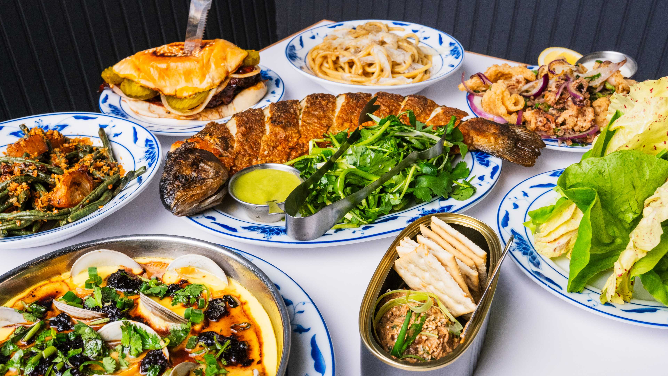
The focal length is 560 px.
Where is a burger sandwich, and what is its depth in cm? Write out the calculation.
Pixel: (188, 81)
Edges: (103, 83), (262, 79)
Apparent size = √((262 − 103)² + (83 − 79)²) = 159 px
Actual size ≈ 22.0 cm
Distance = focal length × actual size ÷ apparent size = 560 × 22.0 ÷ 159 = 77.5 cm
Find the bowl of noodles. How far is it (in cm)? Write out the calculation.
Pixel: (375, 55)
Edges: (285, 54), (463, 57)
Apparent size = √((463 − 285)² + (57 − 54)²) = 178 px
Actual size ≈ 28.6 cm
Distance = focal length × actual size ÷ apparent size = 560 × 28.6 ÷ 178 = 90.0 cm
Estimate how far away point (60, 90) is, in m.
1.259
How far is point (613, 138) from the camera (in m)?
0.482
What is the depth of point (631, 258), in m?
0.428
